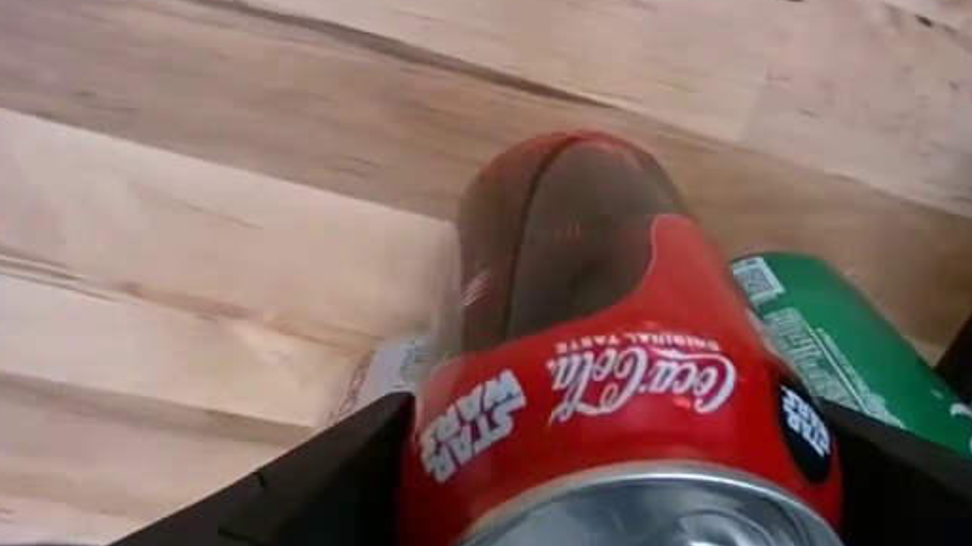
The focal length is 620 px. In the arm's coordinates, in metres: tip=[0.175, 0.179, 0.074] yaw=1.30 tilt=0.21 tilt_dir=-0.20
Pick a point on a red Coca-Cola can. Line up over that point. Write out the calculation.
Red Coca-Cola can: at (620, 484)
Where the gripper would land: (623, 416)
Offset right in the picture ≈ -0.005 m
Offset up in the picture ≈ 0.022 m (measured parallel to the ground, though from here the point appears below the landing spot)
Picture right, in the arm's axes = (cos(yaw), sin(yaw)) = (cos(1.30), sin(1.30)) = (0.267, 0.964)
Picture up, in the arm's axes = (-sin(yaw), cos(yaw)) = (-0.964, 0.267)
Move = offset right × picture right + offset up × picture up = -0.005 × (0.267, 0.964) + 0.022 × (-0.964, 0.267) = (-0.023, 0.001) m
Goal = tip + move = (0.175, 0.179) + (-0.023, 0.001) = (0.152, 0.180) m
Distance to move = √((-0.023)² + 0.001²) = 0.023 m
Lined up before the move (within 0.02 m)? 0.023 ≥ 0.02, so no
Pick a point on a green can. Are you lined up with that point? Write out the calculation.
Green can: at (863, 359)
Where the gripper would land: (623, 416)
Offset right in the picture ≈ 0.056 m
Offset up in the picture ≈ -0.007 m (measured parallel to the ground, though from here the point appears above the landing spot)
Picture right, in the arm's axes = (cos(yaw), sin(yaw)) = (cos(1.30), sin(1.30)) = (0.267, 0.964)
Picture up, in the arm's axes = (-sin(yaw), cos(yaw)) = (-0.964, 0.267)
Move = offset right × picture right + offset up × picture up = 0.056 × (0.267, 0.964) + (-0.007) × (-0.964, 0.267) = (0.022, 0.052) m
Goal = tip + move = (0.175, 0.179) + (0.022, 0.052) = (0.197, 0.231) m
Distance to move = √(0.022² + 0.052²) = 0.056 m
Lined up (within 0.02 m)? 0.056 ≥ 0.02, so no
